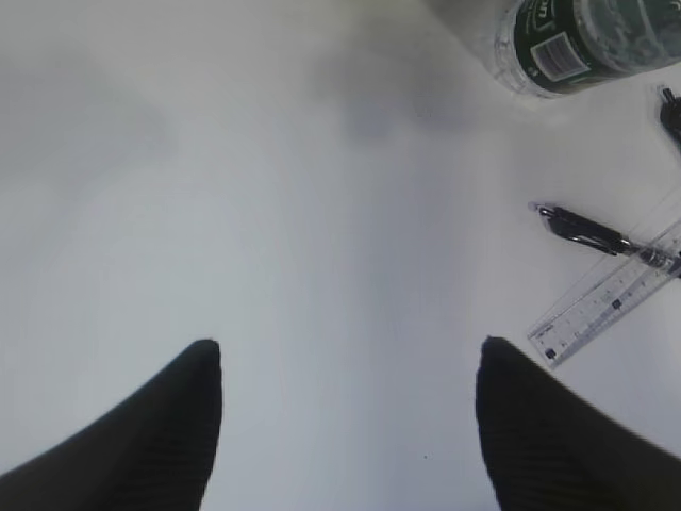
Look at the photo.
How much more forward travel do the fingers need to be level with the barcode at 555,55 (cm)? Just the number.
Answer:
16.4
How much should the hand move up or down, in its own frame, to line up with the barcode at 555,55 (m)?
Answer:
0.064 up
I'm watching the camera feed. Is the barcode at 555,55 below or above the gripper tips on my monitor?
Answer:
above
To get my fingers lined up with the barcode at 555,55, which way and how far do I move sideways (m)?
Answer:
0.098 right
